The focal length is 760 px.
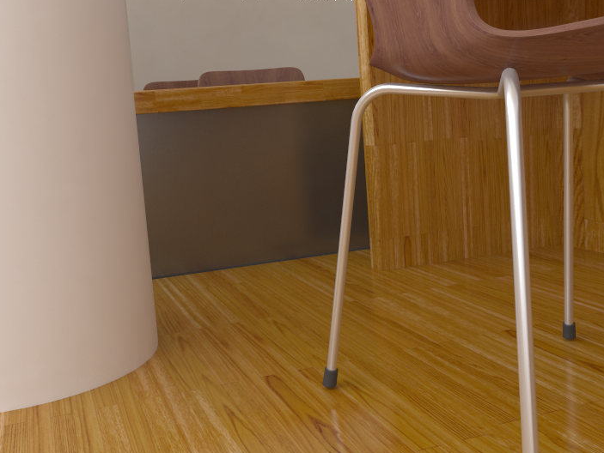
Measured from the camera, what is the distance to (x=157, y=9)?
12.2 m

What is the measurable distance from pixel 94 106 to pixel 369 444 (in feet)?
1.82

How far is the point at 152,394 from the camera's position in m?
0.98

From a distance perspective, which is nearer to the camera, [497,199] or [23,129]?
[23,129]

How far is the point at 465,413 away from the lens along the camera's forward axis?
0.85 metres

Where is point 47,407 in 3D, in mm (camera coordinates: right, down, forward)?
(-320, 227, 963)

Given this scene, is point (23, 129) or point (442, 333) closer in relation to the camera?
point (23, 129)

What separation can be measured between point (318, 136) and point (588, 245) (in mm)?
643

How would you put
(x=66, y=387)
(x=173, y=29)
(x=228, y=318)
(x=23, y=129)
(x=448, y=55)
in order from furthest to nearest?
(x=173, y=29), (x=228, y=318), (x=66, y=387), (x=23, y=129), (x=448, y=55)

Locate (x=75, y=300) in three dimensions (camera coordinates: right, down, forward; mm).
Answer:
(-294, 96, 989)

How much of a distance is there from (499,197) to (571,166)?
0.69 m

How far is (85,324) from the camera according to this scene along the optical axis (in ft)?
3.29

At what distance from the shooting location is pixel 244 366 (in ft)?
3.48

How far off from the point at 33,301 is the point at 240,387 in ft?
0.93

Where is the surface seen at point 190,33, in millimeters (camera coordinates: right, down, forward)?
(-1831, -3162, 12386)

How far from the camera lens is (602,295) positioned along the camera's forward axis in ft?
4.23

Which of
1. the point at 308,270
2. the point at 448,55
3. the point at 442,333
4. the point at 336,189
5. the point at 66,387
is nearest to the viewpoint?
the point at 448,55

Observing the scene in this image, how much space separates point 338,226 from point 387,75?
423 millimetres

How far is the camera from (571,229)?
1014 mm

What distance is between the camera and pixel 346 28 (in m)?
13.3

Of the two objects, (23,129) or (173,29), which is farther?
(173,29)

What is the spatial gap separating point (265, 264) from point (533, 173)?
2.08 feet

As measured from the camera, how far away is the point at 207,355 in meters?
1.12
